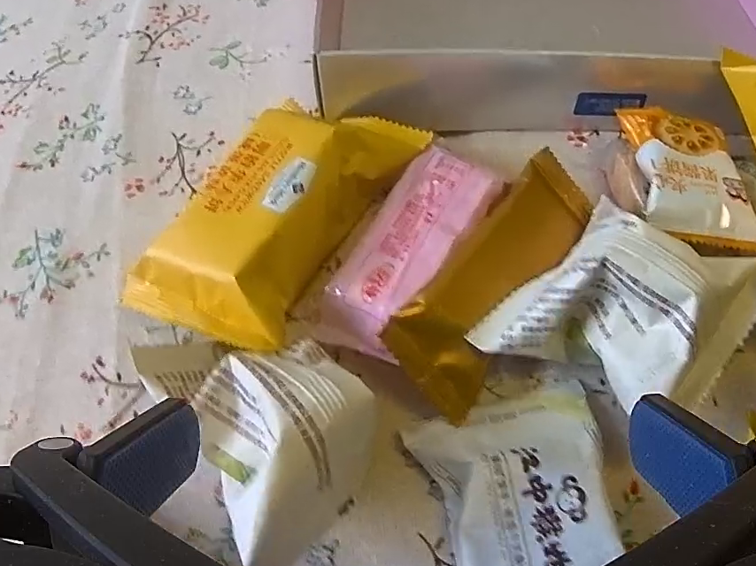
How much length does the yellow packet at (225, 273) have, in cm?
About 9.2 cm.

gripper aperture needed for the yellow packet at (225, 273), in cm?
About 5.4 cm.

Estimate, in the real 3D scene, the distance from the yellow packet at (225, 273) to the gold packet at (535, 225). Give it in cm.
About 11.0 cm.

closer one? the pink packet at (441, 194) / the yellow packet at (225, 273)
The yellow packet.

